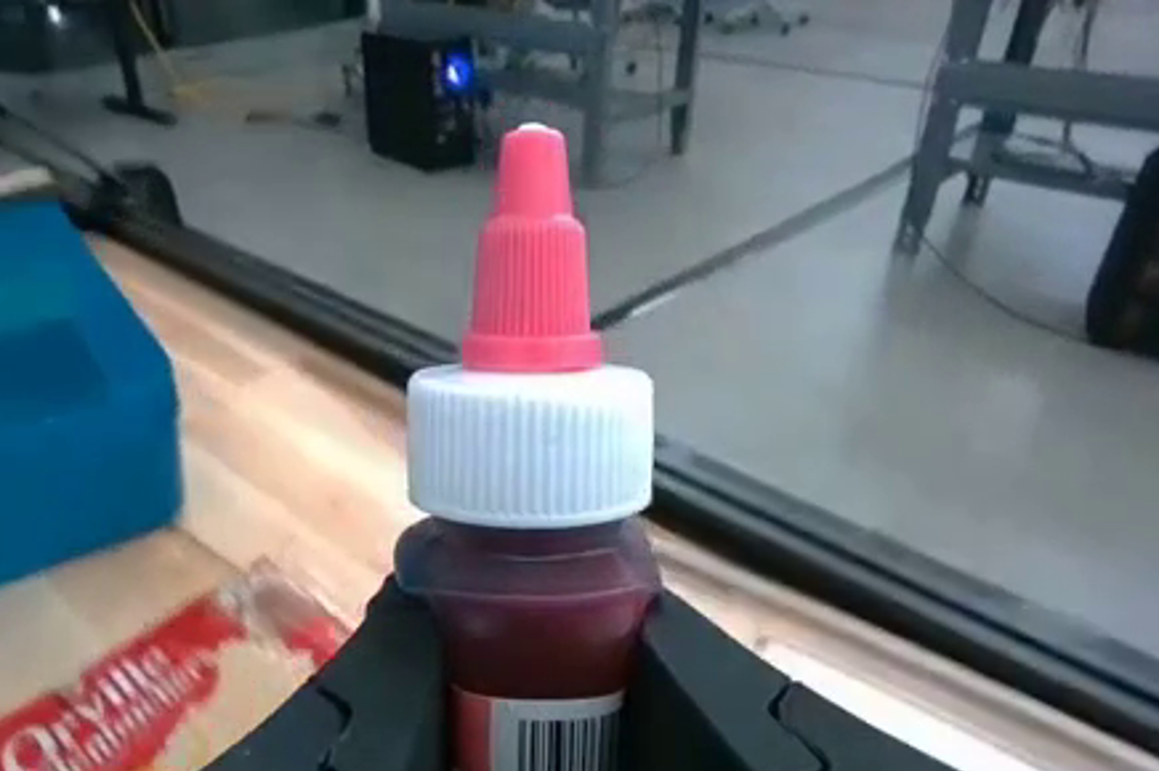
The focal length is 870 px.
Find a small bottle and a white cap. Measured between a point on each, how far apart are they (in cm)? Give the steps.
Small bottle: at (530, 570), depth ≈ 8.7 cm
White cap: at (530, 440), depth ≈ 8.4 cm
Gap in the image plane ≈ 1.3 cm
Depth gap = 8.7 - 8.4 = 0.3 cm
Total distance = sqrt(gap in the image plane^2 + depth gap^2) = sqrt(1.3^2 + 0.3^2) = 1.3 cm
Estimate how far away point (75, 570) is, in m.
0.33
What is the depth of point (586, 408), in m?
0.08
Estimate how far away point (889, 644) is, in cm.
28.9
